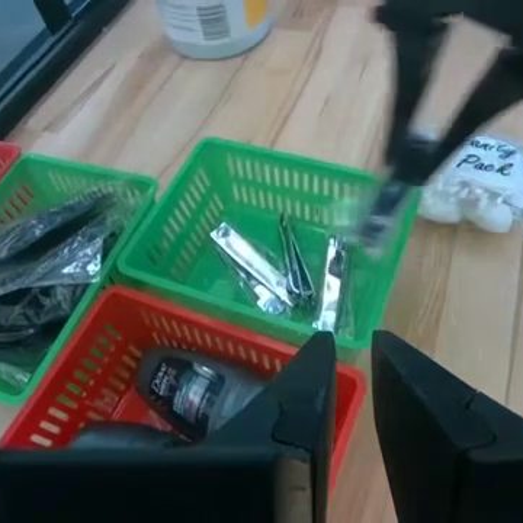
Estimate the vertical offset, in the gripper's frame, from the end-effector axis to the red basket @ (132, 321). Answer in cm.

The gripper's vertical error to the red basket @ (132, 321), expressed in its own frame, is 6.7 cm down.

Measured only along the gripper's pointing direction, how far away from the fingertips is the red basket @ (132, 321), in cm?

Moving straight along its axis, the tool tip reaches the level of the red basket @ (132, 321) after 14.7 cm.

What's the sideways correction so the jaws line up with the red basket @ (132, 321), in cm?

To be in line with the red basket @ (132, 321), the fingertips should slide 11.6 cm to the left.

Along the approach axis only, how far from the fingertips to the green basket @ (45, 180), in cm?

The forward distance from the fingertips along the approach axis to the green basket @ (45, 180) is 23.5 cm.

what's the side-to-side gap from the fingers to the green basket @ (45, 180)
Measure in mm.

The off-center distance of the green basket @ (45, 180) from the gripper centerline is 202 mm to the left.

